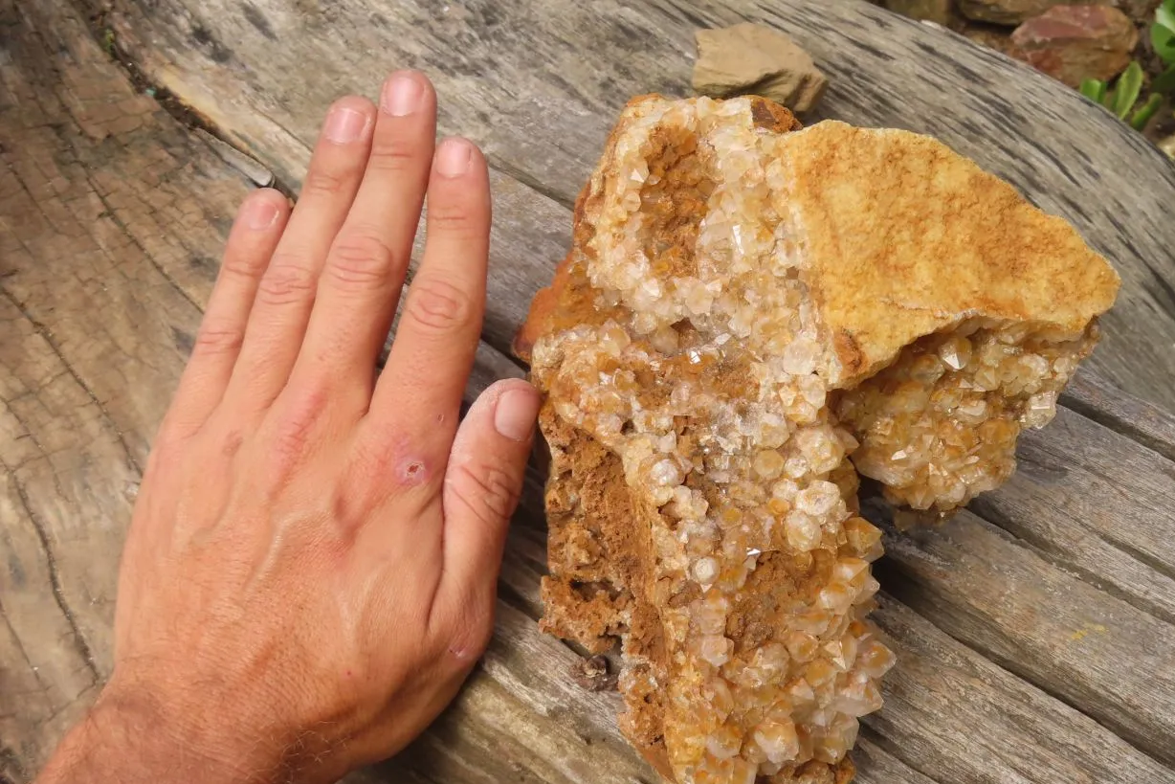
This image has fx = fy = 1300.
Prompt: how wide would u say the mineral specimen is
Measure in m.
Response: About 0.158 metres

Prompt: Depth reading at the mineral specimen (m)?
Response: About 0.301 metres

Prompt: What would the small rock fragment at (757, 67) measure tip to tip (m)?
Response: About 0.043 metres

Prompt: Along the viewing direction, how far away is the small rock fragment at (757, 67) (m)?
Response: About 0.425 metres

